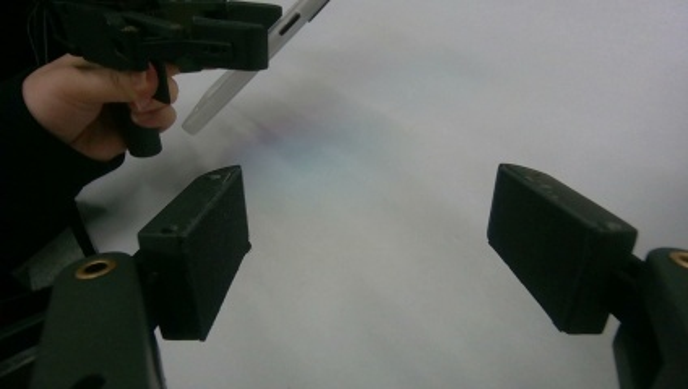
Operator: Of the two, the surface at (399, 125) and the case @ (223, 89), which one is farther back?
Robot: surface at (399, 125)
